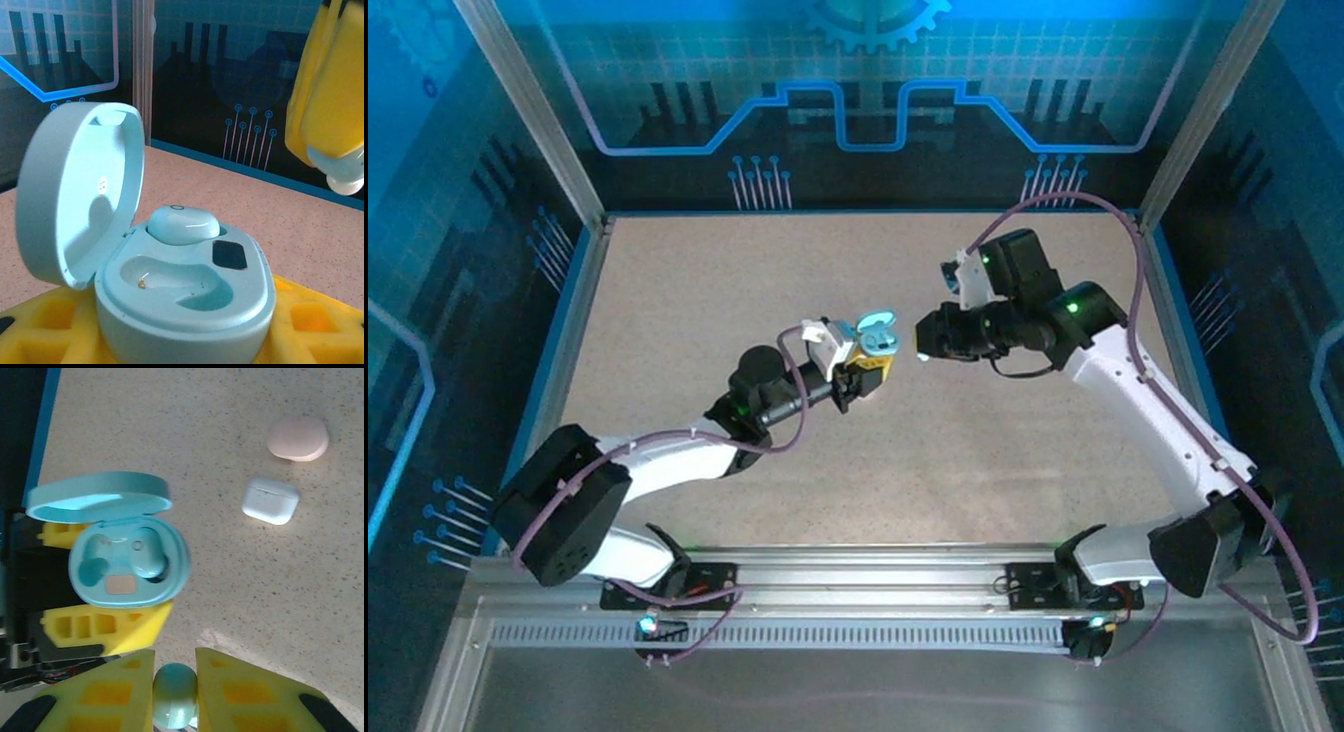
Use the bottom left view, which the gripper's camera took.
How far is the closed white case at 270,500 from where the picture was taken, in centimetres? A rough figure will do.
31 cm
What's the grasp width for the closed white case at 270,500, in centimetres? A rough figure will do.
6 cm
Along the viewing direction, how far away is the closed pink case at 297,439, in centimetres? A rough figure will do.
29 cm
